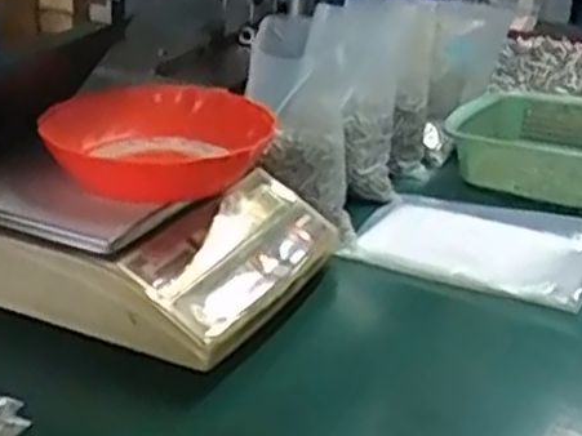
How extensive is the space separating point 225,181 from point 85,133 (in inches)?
5.91

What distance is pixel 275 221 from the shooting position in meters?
0.864

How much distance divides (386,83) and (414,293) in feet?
1.043

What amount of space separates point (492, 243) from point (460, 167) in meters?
0.185

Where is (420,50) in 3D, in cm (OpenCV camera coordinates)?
(16.2, -20.9, 114.5)

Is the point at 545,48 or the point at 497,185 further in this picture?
the point at 545,48

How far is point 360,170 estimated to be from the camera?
3.546ft

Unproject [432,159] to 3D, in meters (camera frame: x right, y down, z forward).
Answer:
(0.188, -0.078, 1.211)

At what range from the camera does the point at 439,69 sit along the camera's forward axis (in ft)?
3.968

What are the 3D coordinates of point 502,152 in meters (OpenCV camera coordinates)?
(0.251, -0.077, 1.085)

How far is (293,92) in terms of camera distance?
99.2cm

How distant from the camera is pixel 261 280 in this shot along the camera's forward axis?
2.655 ft

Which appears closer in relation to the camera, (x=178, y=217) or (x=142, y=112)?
(x=178, y=217)

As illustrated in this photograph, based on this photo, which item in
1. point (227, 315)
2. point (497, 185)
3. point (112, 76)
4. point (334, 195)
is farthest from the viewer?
point (112, 76)

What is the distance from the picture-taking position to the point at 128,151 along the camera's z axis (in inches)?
35.28

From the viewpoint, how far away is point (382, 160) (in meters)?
1.111

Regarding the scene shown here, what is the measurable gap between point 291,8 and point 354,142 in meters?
0.757

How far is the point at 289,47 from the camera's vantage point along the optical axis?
3.392 ft

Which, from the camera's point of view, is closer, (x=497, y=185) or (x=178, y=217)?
(x=178, y=217)

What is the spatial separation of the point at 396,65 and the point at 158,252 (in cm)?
48.2

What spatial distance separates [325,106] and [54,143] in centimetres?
33.2

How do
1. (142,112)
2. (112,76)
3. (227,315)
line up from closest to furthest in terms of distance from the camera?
1. (227,315)
2. (142,112)
3. (112,76)

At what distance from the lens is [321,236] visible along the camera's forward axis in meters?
0.939
